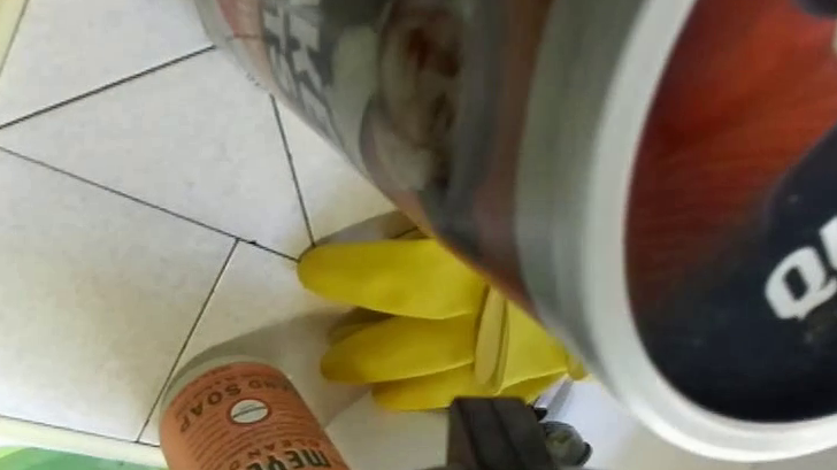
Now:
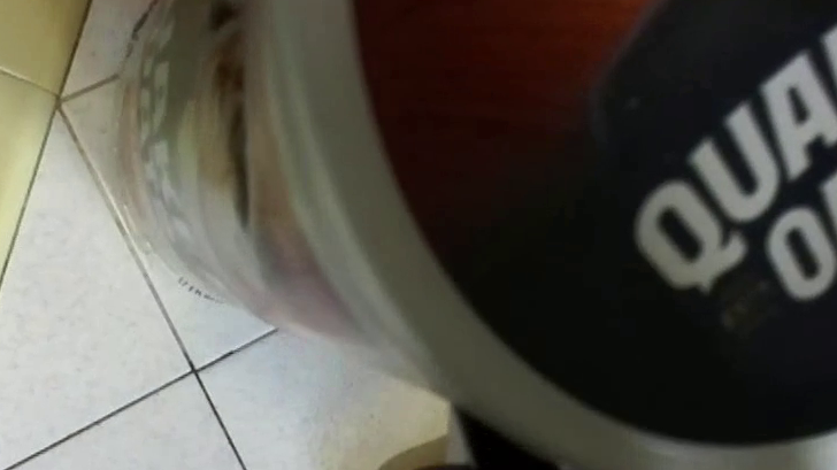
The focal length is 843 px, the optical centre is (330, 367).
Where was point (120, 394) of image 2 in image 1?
[177, 43]
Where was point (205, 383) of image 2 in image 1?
hidden
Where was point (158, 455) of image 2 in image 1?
[206, 116]
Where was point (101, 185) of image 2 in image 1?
out of view
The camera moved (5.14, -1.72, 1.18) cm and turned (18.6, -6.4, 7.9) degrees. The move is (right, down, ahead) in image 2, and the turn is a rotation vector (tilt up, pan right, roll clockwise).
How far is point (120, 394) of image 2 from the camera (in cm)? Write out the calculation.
Match in image 1: (177, 43)
Lens distortion: small
Corrected for the turn = (177, 43) rotated by (-18.6, 6.4, -7.9) degrees = (258, 349)
Disparity in x = 258 - 120 = 138 px
Pixels from centre = 258 - 330 = -72 px
Depth = (focal length * move right - pixels from centre * move ahead) / disparity = (843 * 5.14 - (-72) * 1.18) / 138 = (4333.02 - (-84.96)) / 138 = 4417.98 / 138 = 32.0 cm
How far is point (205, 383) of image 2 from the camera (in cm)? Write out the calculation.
Match in image 1: hidden, so can't triangulate
Depth: about 33.0 cm
